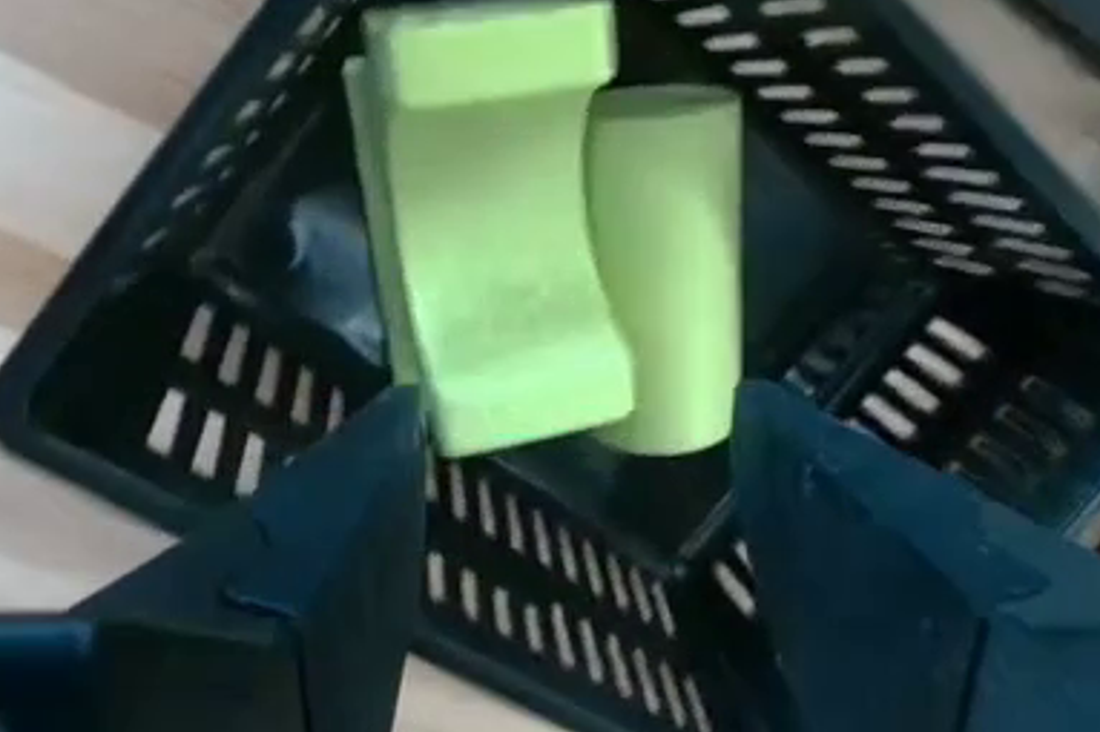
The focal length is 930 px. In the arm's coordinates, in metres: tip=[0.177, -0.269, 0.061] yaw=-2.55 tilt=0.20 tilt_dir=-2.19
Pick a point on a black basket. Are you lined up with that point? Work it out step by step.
Black basket: at (943, 233)
Spot straight below the gripper: (532, 332)
Gap right in the image ≈ 0.083 m
Gap up in the image ≈ 0.006 m
Image right, in the arm's axes = (cos(yaw), sin(yaw)) = (cos(-2.55), sin(-2.55)) = (-0.830, -0.558)
Image up, in the arm's axes = (-sin(yaw), cos(yaw)) = (0.558, -0.830)
Move = gap right * image right + gap up * image up = 0.083 * (-0.830, -0.558) + 0.006 * (0.558, -0.830) = (-0.066, -0.051) m
Goal = tip + move = (0.177, -0.269) + (-0.066, -0.051) = (0.111, -0.320) m
Distance to move = sqrt((-0.066)^2 + (-0.051)^2) = 0.083 m
Lined up (within 0.02 m)? 0.083 >= 0.02, so no
